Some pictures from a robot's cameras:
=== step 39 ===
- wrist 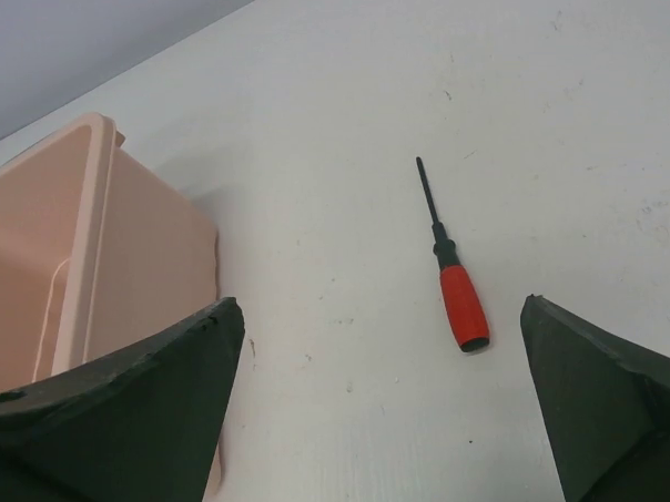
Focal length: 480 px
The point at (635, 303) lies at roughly 0.256 m from the camera.
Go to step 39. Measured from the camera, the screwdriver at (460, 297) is 0.295 m away.
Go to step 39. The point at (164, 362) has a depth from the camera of 0.103 m.
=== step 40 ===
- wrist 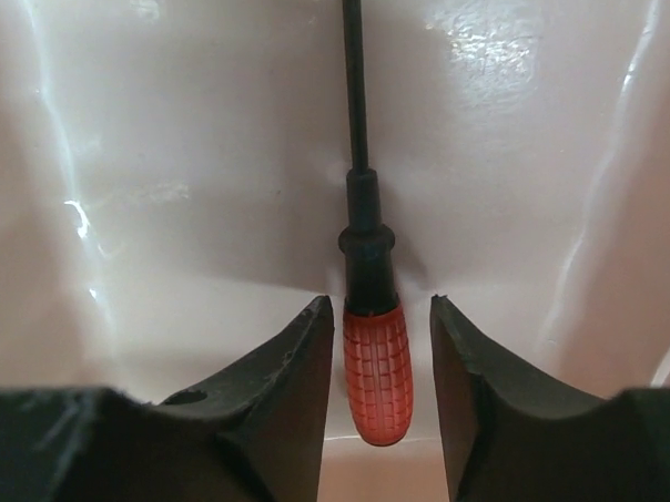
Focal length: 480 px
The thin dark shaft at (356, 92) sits 0.117 m from the camera.
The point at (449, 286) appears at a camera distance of 0.150 m.
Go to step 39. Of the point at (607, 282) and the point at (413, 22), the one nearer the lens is the point at (607, 282).
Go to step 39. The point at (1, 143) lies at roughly 0.888 m from the camera.
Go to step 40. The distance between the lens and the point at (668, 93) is 0.110 m.
